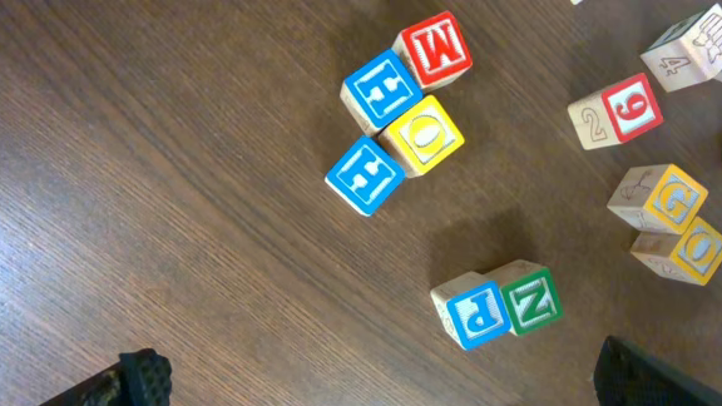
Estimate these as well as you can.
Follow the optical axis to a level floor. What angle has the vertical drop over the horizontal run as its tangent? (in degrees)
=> 84 degrees
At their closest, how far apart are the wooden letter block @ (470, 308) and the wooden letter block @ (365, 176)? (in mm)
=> 59 millimeters
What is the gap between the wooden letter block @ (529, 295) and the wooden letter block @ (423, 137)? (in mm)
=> 69 millimeters
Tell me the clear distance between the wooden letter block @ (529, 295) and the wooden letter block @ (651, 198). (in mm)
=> 64 millimeters
